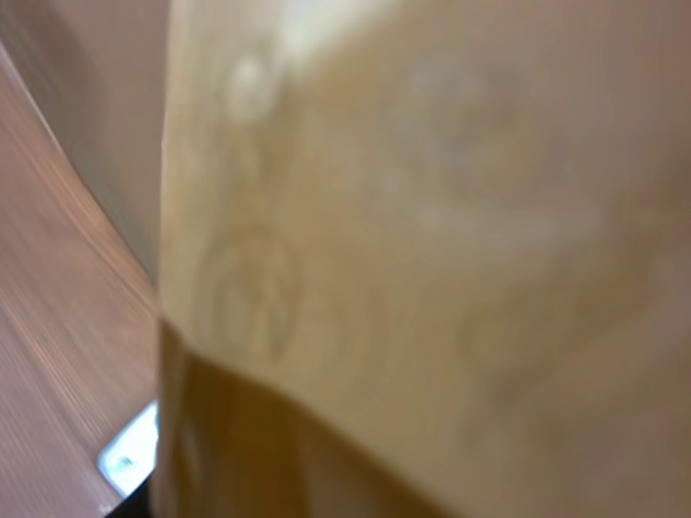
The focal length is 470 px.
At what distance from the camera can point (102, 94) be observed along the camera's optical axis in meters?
0.559

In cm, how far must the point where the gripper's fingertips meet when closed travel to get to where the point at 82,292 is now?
47.4

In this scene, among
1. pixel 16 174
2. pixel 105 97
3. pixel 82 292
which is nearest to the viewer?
pixel 82 292

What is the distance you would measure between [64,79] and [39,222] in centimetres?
22.4

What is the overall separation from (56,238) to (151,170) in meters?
0.132

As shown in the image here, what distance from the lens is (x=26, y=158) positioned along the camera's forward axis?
1.772 feet

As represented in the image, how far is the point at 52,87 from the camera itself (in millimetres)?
610

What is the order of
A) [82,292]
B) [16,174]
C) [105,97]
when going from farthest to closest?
1. [105,97]
2. [16,174]
3. [82,292]

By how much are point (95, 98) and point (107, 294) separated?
26.0 centimetres

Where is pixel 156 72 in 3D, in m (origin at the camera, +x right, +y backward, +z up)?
(-0.213, -0.507, 0.210)

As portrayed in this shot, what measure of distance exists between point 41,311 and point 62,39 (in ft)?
1.241

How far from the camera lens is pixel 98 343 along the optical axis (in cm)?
45.8

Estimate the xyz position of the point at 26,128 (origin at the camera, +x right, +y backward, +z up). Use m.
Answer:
(-0.413, -0.567, 0.169)

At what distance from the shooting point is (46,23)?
59.4 centimetres

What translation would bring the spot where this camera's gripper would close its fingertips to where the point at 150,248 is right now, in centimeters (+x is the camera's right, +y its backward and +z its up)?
(-23.6, -47.1, 4.8)

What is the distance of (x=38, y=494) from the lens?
34.8cm

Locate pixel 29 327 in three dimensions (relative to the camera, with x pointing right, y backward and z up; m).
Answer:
(-0.303, -0.421, -0.066)

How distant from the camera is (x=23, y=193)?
1.664ft

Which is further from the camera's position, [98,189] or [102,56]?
[98,189]

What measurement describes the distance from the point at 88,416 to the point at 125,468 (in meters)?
0.070

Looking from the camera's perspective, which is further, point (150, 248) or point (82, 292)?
point (150, 248)

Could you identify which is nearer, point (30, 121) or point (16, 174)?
point (16, 174)

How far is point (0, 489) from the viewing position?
0.334 metres

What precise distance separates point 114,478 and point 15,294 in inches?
8.08

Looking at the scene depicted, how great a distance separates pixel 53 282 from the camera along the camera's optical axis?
0.465 meters
